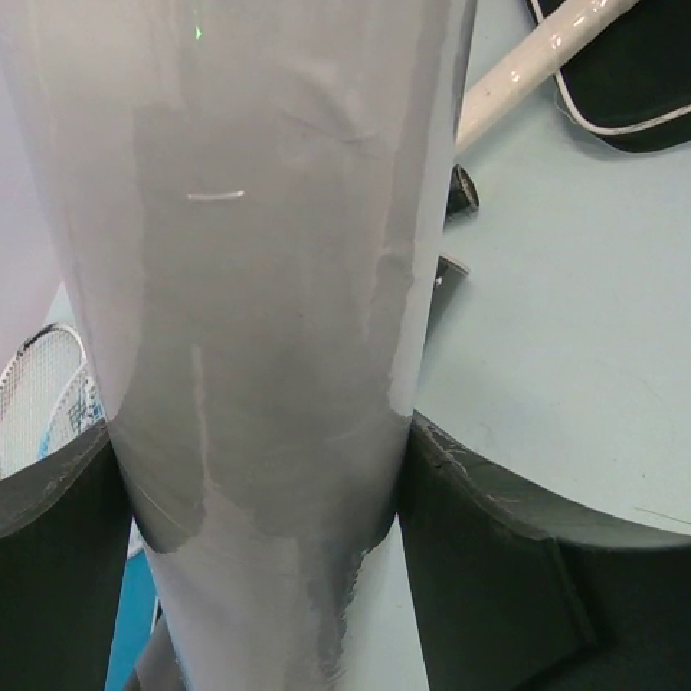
- How much reach is still needed along the approach axis to get level with the black cover located at column 648, row 82?
- 20.2 centimetres
- what is distance of the white racket handle located at column 478, row 114 to the camera
- 32.5 centimetres
- Estimate how far the white tube located at column 245, row 157 sits to the left or right of the gripper tips.
- Left: 0.2 centimetres
- lateral offset of the black cover located at column 648, row 82 from the gripper fingers?
- Right: 19.1 centimetres
